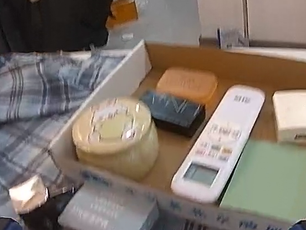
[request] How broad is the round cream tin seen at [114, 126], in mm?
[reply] I'd say 75 mm.
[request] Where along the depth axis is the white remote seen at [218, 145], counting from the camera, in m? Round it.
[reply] Approximately 0.29 m.
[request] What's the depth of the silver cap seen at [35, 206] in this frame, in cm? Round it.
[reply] I'd say 24 cm.
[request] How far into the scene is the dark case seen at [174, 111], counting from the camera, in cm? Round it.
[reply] Estimated at 33 cm.
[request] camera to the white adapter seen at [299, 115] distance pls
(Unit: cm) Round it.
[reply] Its depth is about 29 cm.
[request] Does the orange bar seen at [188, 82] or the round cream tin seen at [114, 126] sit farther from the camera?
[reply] Looks like the orange bar.
